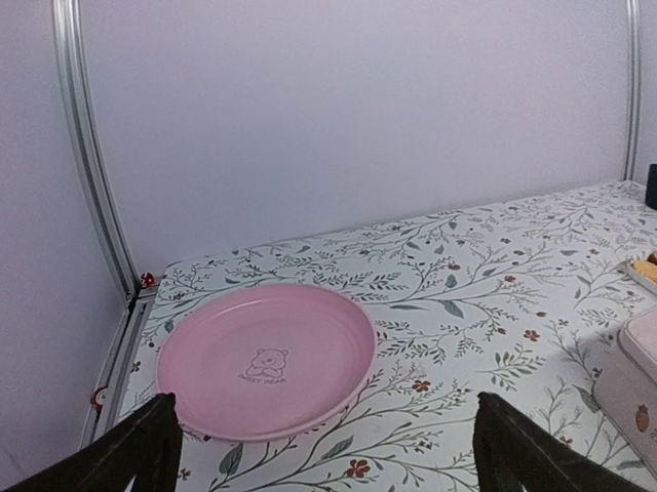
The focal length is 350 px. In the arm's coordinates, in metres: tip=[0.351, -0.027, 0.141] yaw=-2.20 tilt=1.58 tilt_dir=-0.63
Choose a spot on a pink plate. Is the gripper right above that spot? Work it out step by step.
Pink plate: pixel (267, 359)
Where the gripper would land: below the image
Gap right in the image ≈ -0.068 m
Gap up in the image ≈ 0.168 m
Image right, in the arm's axes = (cos(yaw), sin(yaw)) = (cos(-2.20), sin(-2.20)) = (-0.589, -0.808)
Image up, in the arm's axes = (-sin(yaw), cos(yaw)) = (0.808, -0.589)
Move = gap right × image right + gap up × image up = -0.068 × (-0.589, -0.808) + 0.168 × (0.808, -0.589) = (0.176, -0.044) m
Goal = tip + move = (0.351, -0.027) + (0.176, -0.044) = (0.527, -0.071) m
Length of the move = √(0.176² + (-0.044)²) = 0.181 m
Lined up (within 0.02 m)? 0.181 ≥ 0.02, so no
